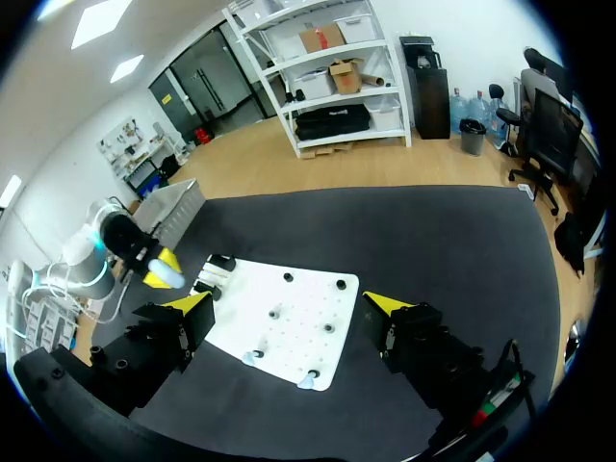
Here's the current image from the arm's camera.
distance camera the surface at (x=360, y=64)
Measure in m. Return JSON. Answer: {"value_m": 1.376}
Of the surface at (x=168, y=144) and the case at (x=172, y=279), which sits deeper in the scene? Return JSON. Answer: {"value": "surface at (x=168, y=144)"}
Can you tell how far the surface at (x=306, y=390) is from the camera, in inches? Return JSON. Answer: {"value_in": 7.3}
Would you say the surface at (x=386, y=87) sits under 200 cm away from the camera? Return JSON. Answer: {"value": true}
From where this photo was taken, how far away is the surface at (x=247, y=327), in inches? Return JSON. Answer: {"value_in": 10.5}
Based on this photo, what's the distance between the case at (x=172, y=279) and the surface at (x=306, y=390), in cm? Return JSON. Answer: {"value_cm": 22.7}
